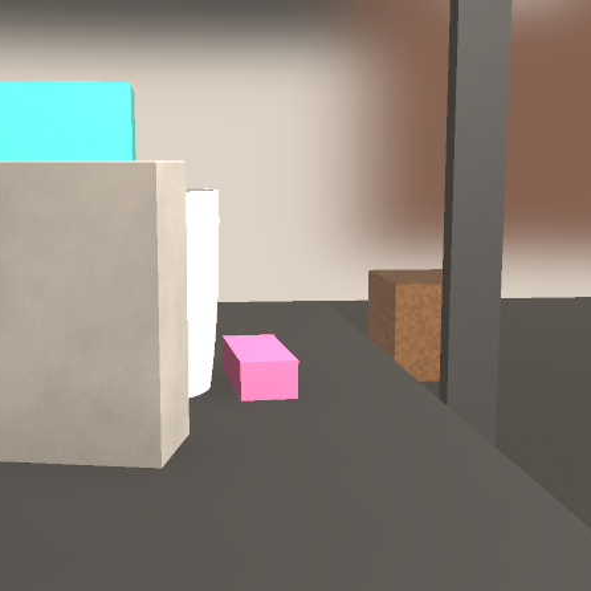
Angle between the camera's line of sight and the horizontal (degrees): 8
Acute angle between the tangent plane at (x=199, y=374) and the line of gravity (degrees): 7
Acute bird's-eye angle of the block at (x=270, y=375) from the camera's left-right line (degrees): 79
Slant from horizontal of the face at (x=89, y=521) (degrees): 0
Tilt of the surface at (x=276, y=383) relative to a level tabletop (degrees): 90
